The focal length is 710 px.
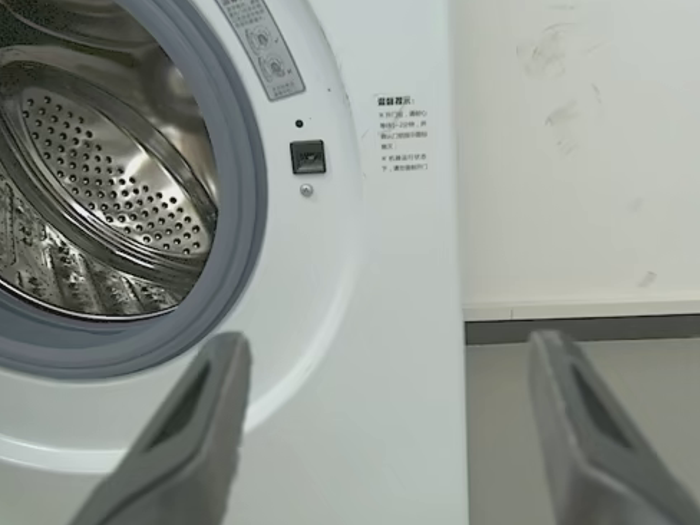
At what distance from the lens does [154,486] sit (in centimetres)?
8.3

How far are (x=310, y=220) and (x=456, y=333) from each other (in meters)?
0.13

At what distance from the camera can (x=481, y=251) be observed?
111.1 centimetres

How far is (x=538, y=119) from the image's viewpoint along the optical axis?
3.365 ft

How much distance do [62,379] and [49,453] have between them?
0.08 m

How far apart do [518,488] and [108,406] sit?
512mm

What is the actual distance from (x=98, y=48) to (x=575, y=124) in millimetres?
640

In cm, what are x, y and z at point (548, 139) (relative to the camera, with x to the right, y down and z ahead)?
(28.7, -17.7, 103.5)

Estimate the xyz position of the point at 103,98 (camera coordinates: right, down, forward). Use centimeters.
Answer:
(-29.5, -19.5, 87.2)

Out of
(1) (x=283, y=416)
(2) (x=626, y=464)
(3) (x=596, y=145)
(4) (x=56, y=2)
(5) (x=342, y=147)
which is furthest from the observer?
(3) (x=596, y=145)

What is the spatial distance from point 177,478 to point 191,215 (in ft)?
2.81

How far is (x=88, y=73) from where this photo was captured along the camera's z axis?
0.86 m

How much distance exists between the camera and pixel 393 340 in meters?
0.50

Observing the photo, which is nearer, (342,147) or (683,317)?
(342,147)

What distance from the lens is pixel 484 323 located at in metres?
1.15

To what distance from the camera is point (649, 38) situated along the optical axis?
3.168ft

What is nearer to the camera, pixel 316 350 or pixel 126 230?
pixel 316 350

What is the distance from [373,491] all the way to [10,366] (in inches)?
12.26

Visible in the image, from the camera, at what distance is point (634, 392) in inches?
39.49

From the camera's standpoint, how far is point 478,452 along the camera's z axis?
3.014 feet

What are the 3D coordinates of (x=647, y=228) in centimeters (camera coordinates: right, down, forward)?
(44.8, -5.1, 106.2)

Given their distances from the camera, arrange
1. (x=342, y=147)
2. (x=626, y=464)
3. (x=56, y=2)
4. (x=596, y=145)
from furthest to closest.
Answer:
(x=596, y=145) → (x=56, y=2) → (x=342, y=147) → (x=626, y=464)

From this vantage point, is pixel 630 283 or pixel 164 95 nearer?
pixel 164 95
